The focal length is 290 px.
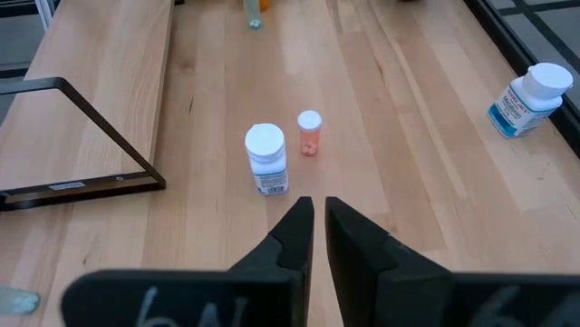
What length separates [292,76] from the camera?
1.475 feet

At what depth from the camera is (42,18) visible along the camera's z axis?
525 mm

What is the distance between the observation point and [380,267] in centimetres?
6.0

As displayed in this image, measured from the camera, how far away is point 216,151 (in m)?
0.39

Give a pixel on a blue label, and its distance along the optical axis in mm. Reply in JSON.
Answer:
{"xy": [527, 100], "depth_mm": 330}

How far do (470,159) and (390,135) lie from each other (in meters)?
0.10

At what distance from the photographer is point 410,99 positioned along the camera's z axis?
1.363ft

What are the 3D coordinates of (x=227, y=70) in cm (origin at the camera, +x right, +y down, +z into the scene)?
(-10.0, -14.4, 46.5)

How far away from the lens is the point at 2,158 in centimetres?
34.6

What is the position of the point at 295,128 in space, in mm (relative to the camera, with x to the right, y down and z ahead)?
(8, -45, 400)

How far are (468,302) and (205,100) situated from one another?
43.9 cm

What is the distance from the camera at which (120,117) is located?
369 millimetres

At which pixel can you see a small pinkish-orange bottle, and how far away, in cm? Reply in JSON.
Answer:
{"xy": [309, 133], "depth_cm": 33.2}

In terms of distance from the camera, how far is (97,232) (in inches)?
13.33

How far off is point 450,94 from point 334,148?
7.58 inches

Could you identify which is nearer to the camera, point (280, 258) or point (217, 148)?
point (280, 258)

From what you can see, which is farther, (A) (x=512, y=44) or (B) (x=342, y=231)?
(A) (x=512, y=44)

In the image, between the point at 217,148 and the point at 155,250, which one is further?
the point at 217,148

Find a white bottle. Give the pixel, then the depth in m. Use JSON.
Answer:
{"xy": [267, 159], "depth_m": 0.286}

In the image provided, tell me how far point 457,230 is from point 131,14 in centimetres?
57.3
